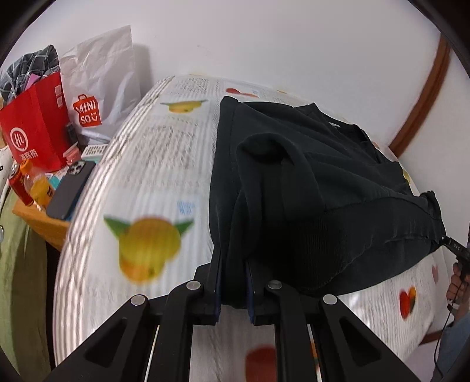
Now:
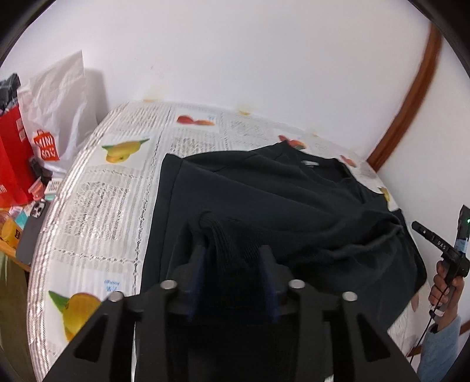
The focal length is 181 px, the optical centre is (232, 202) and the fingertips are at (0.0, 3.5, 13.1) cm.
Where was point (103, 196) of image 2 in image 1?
[171, 136]
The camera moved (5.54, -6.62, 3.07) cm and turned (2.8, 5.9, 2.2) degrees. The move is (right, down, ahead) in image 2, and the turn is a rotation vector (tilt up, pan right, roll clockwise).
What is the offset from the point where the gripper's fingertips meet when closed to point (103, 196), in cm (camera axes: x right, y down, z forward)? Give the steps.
In image 1: (171, 136)
Lens distortion: too large to triangulate
Depth ≈ 18.6 cm
Right of the camera ≈ -16.3 cm
Down from the camera ≈ -0.8 cm
Offset = (right, down, depth) - fingertips = (-16.3, -0.8, 18.6) - (0.0, 3.5, 13.1) = (-16.3, -4.3, 5.5) cm
Between the fingers? no
